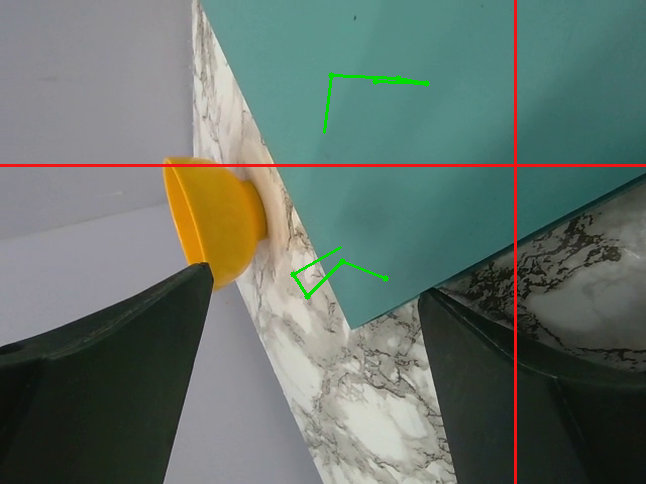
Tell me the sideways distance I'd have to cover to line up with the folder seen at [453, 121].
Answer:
Right 4.5 cm
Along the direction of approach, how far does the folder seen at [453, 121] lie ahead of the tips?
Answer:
Approximately 2.4 cm
